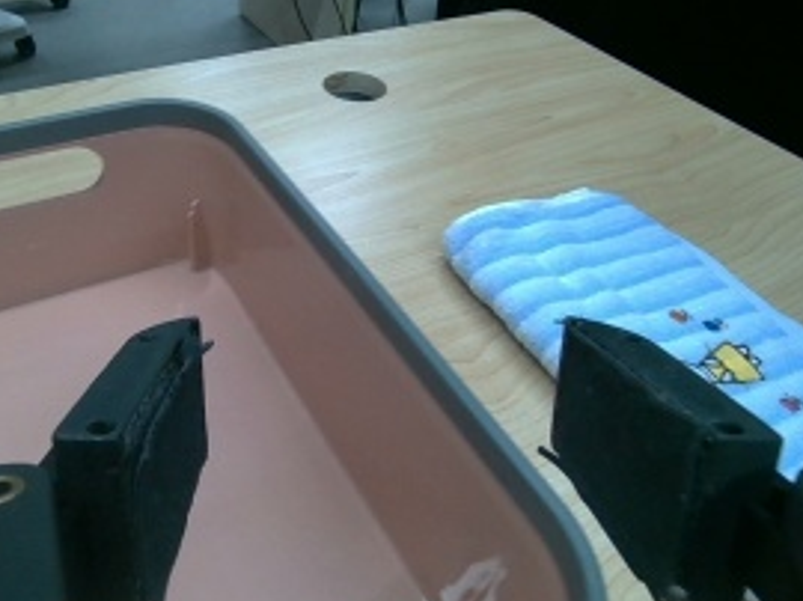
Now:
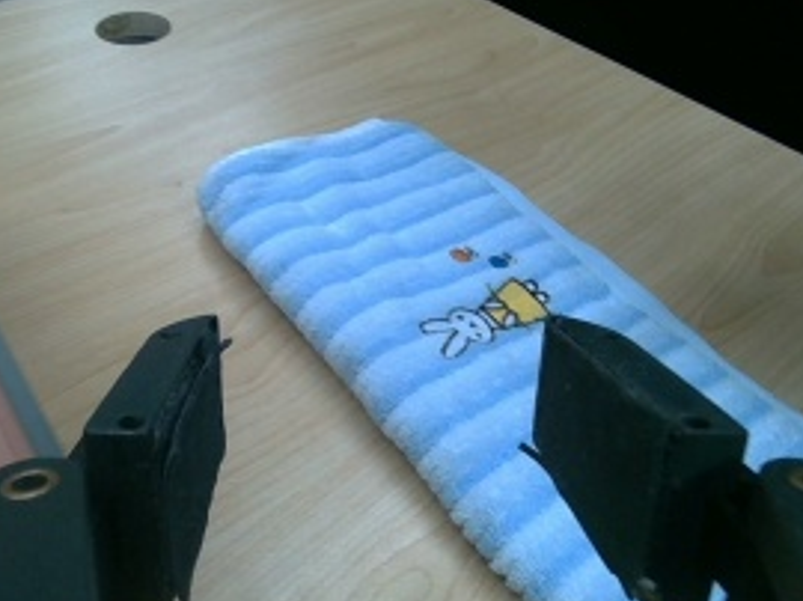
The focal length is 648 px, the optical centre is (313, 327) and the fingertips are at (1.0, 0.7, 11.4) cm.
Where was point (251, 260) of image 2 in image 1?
[499, 300]
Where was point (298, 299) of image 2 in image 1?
[546, 337]
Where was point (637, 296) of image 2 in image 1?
out of view
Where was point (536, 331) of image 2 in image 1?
[751, 389]
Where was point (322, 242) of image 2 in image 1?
[562, 292]
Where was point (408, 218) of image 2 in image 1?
[630, 279]
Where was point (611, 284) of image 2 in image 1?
out of view
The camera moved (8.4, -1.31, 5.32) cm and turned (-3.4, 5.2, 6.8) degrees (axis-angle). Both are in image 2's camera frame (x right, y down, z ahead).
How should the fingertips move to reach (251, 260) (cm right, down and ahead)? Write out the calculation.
In image 1: (499, 300)
Lens distortion: small
Without the rotation = (499, 300) rotated by (3.4, -5.2, -6.8) degrees = (431, 244)
Disparity in x = 431 − 251 = 180 px
Pixels from centre = 431 − 313 = 118 px
Depth = (focal length × move right − pixels from centre × move ahead) / disparity = (648 × 8.4 − 118 × 5.32) / 180 = (5443.2 − 627.76) / 180 = 4815.44 / 180 = 26.8 cm
Right of the camera = (x − centre x) × depth / focal length = (251 − 313) × 26.8 / 648 = -2.6 cm
Down from the camera = (y − centre y) × depth / focal length = (260 − 327) × 26.8 / 648 = -2.8 cm
From the fingertips = (right, down, depth) − fingertips = (-2.6, -2.8, 26.8) − (1.0, 0.7, 11.4) = (-3.6, -3.5, 15.4) cm
If I closed now, would that point be between the fingertips? no
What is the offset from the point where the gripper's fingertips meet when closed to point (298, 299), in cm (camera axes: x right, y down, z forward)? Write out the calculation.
In image 1: (546, 337)
Lens distortion: small
Without the rotation = (546, 337) rotated by (3.4, -5.2, -6.8) degrees = (479, 275)
Disparity in x = 479 − 298 = 181 px
Pixels from centre = 479 − 313 = 166 px
Depth = (focal length × move right − pixels from centre × move ahead) / disparity = (648 × 8.4 − 166 × 5.32) / 181 = (5443.2 − 883.12) / 181 = 4560.08 / 181 = 25.2 cm
Right of the camera = (x − centre x) × depth / focal length = (298 − 313) × 25.2 / 648 = -0.6 cm
Down from the camera = (y − centre y) × depth / focal length = (299 − 327) × 25.2 / 648 = -1.1 cm
From the fingertips = (right, down, depth) − fingertips = (-0.6, -1.1, 25.2) − (1.0, 0.7, 11.4) = (-1.6, -1.8, 13.8) cm
If I closed now, would that point be between the fingertips? no
